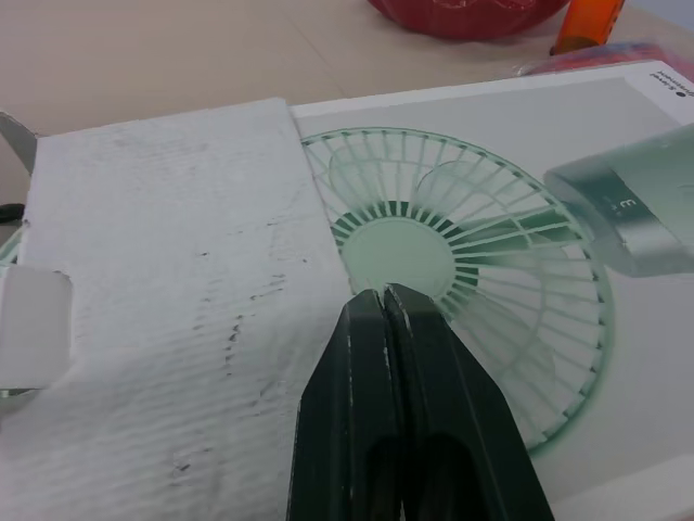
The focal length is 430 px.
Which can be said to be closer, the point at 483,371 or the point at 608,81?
the point at 483,371

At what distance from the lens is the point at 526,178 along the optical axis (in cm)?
13.3

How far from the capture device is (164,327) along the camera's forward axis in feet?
0.313

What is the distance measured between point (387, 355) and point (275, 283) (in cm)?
4.1

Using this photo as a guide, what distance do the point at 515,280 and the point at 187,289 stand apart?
0.276 ft

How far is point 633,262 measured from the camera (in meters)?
0.117

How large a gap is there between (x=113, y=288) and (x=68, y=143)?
5.5cm

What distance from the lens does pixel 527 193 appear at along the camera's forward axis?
0.425 feet

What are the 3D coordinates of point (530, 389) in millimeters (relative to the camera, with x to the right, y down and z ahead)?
(40, 27, 94)

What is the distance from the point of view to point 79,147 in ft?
0.405

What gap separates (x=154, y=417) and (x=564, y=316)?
0.319 feet

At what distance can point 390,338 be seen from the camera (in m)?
0.081

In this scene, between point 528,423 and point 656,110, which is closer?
point 528,423

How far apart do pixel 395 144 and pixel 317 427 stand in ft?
0.336

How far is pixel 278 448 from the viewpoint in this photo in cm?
8.1

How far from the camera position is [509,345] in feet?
0.328

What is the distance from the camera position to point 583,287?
0.111 meters

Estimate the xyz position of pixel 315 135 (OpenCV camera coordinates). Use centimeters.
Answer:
(-1.1, -4.3, 14.0)

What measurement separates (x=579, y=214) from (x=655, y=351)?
0.045 m

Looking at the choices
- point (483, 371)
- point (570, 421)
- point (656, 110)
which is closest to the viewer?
point (483, 371)

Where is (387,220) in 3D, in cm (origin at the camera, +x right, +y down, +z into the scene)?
(1.1, -1.3, 11.8)

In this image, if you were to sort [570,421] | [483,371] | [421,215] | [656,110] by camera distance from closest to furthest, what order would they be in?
[483,371], [570,421], [421,215], [656,110]
